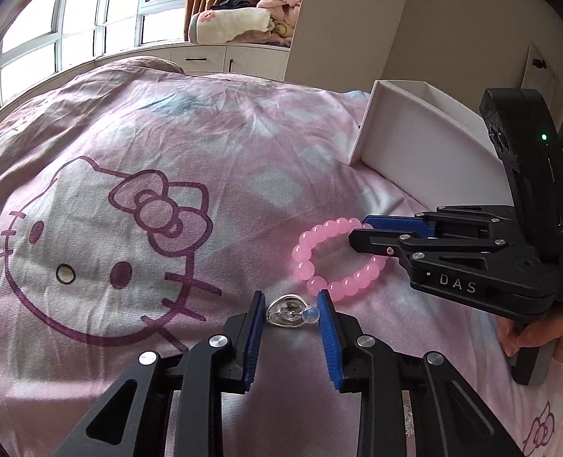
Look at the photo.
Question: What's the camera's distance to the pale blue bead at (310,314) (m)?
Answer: Close to 0.114 metres.

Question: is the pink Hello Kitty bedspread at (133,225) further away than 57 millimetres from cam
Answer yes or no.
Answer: yes

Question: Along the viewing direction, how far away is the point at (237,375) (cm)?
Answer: The camera is 6.4 centimetres from the point at (237,375).

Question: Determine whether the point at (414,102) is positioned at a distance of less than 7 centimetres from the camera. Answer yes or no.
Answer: no

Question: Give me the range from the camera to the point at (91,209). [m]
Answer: 0.112 metres from the camera.

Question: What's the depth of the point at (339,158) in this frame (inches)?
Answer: Its depth is about 9.0 inches.

